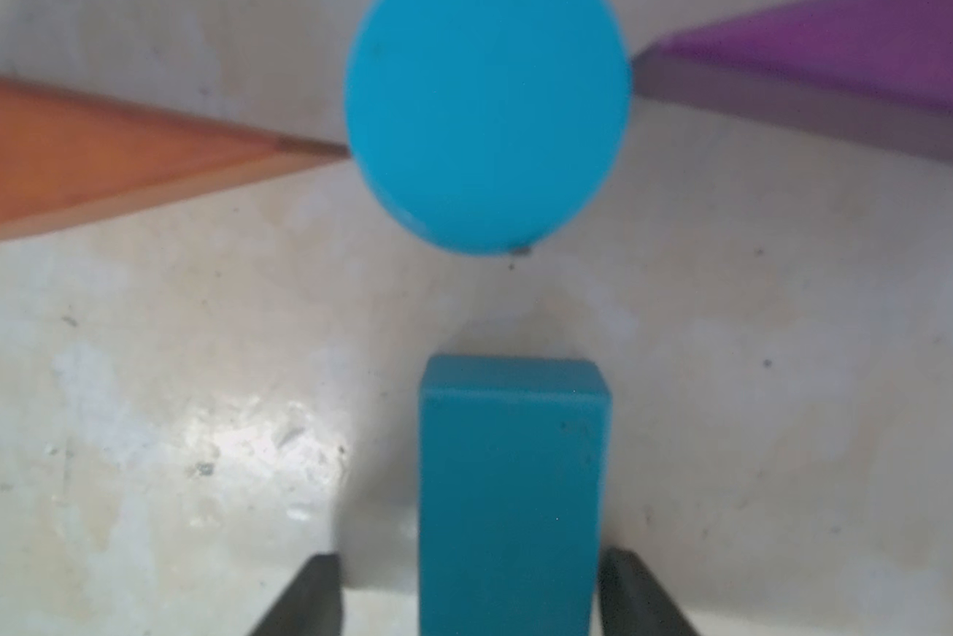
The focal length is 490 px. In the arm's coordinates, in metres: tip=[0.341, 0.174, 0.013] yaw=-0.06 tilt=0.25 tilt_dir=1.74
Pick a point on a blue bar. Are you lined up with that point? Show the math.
Blue bar: at (511, 504)
Where the gripper would land: (478, 565)
Gap right in the picture ~ 0.006 m
Gap up in the picture ~ 0.022 m
Picture right, in the arm's axes = (cos(yaw), sin(yaw)) = (cos(-0.06), sin(-0.06)) = (0.998, -0.060)
Picture up, in the arm's axes = (-sin(yaw), cos(yaw)) = (0.060, 0.998)
Move = gap right * picture right + gap up * picture up = 0.006 * (0.998, -0.060) + 0.022 * (0.060, 0.998) = (0.007, 0.022) m
Target = tip + move = (0.341, 0.174) + (0.007, 0.022) = (0.348, 0.196) m
Distance to move = sqrt(0.007**2 + 0.022**2) = 0.023 m
Lined up (within 0.02 m)? 0.023 >= 0.02, so no
